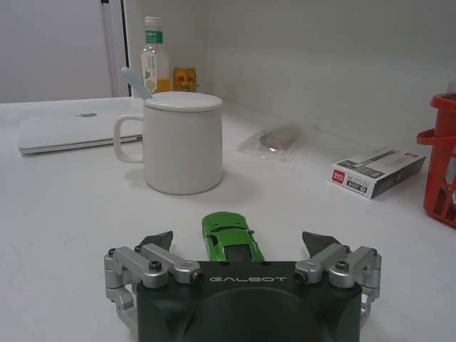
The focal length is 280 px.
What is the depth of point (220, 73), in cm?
83.6
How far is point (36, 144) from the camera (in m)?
0.398
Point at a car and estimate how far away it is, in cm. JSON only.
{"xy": [229, 237], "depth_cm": 20.3}
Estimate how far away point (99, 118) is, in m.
0.539
